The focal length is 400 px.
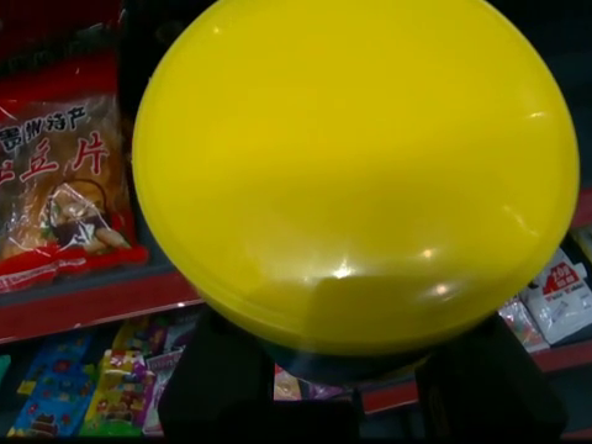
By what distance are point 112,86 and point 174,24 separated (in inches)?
4.55

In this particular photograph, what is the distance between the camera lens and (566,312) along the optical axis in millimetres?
722

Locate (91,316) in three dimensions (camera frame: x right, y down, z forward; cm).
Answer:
(-20.8, 9.7, 41.7)

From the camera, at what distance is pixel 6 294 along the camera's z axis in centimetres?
43.1

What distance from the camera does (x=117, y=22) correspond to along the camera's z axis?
0.519m

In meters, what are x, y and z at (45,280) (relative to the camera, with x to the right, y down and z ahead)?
(-0.262, 0.062, 0.428)

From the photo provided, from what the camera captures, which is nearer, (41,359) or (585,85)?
(585,85)

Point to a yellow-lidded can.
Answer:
(352, 173)

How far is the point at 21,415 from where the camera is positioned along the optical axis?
0.735 meters

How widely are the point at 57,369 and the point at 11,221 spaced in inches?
18.89

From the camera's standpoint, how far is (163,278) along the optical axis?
0.403 m

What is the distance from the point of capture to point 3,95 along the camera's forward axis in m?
0.476

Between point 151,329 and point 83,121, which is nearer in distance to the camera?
point 83,121

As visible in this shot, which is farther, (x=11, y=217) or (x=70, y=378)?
(x=70, y=378)

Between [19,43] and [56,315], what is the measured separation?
0.342 metres

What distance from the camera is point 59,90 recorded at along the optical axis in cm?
47.4

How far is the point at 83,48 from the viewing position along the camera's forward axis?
0.510 metres

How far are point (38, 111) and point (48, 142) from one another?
0.159ft
